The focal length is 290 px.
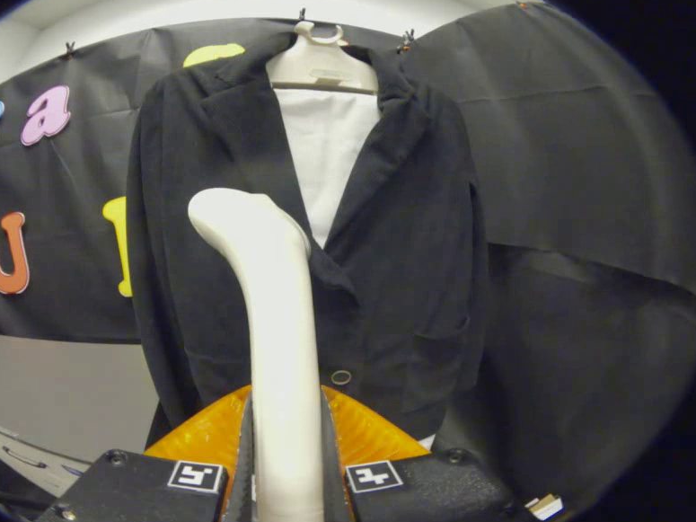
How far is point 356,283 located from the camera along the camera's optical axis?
0.963 feet

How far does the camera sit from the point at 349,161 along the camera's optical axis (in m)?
0.28

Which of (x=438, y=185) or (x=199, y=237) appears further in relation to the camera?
(x=438, y=185)

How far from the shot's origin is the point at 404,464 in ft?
0.21

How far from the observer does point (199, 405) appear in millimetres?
292

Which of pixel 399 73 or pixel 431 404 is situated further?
pixel 431 404

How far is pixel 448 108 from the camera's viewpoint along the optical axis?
335mm

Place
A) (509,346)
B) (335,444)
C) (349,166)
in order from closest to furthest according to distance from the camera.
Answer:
(335,444) < (349,166) < (509,346)

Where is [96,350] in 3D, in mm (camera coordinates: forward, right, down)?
(376, -480, 201)

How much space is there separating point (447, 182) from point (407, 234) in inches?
3.83

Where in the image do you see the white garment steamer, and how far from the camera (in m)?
(271, 323), 0.112 m

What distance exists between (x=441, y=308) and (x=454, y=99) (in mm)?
659

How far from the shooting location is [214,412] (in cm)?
9.5

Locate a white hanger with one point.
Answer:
(321, 63)

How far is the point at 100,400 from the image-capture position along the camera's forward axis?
25.7cm

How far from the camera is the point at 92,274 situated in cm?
56.3

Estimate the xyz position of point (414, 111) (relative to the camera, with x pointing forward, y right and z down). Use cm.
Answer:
(29.0, 8.7, -19.8)

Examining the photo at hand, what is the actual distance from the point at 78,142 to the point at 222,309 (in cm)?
77.3

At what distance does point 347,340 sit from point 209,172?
0.24 metres
